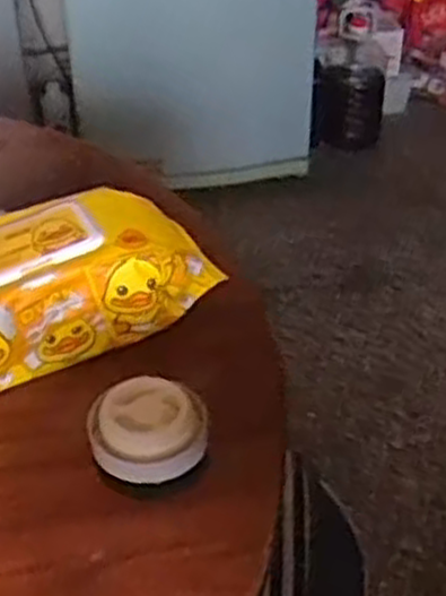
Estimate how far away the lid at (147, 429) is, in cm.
49.6
